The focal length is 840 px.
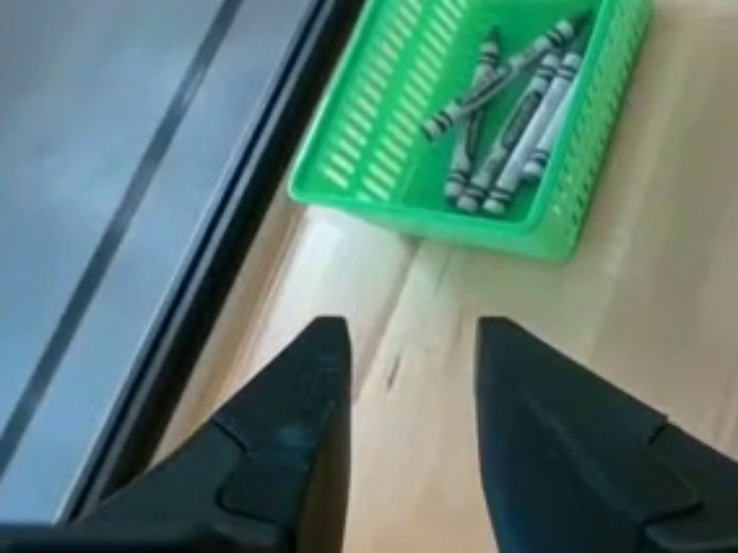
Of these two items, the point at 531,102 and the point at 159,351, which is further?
the point at 159,351

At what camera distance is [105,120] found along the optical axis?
216.2 cm

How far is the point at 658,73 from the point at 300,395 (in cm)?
30.0

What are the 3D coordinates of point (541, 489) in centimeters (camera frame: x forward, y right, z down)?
(7.9, 1.6, 1.9)

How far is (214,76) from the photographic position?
1.980m

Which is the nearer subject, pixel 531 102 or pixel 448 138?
pixel 531 102

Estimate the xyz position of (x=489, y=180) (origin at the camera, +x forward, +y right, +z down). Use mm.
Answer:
(348, 50, -40)

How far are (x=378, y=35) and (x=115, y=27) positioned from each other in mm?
2198

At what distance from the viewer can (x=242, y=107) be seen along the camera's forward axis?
1877 mm

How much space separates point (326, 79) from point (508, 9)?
0.340ft

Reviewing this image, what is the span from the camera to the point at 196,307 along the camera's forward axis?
410mm

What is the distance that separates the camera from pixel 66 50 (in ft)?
7.997

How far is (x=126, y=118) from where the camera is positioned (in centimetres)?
211.3

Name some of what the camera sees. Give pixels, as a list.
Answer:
- green plastic mesh bin [487, 71]

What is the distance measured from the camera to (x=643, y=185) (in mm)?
322

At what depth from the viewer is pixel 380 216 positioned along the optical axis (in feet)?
1.050

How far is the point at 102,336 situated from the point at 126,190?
376mm

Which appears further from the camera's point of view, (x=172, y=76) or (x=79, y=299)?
(x=172, y=76)
